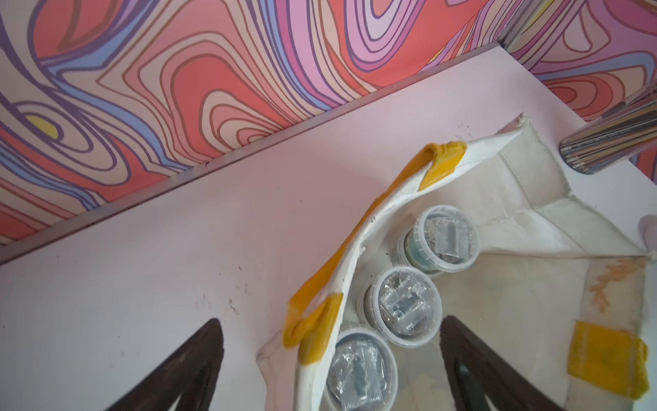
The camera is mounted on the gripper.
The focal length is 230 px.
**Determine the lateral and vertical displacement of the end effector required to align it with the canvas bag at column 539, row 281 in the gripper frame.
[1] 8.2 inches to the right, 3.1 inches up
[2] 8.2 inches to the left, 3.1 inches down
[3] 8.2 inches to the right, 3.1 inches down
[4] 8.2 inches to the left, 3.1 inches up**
3

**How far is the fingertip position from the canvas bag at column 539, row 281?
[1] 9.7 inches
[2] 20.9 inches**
1

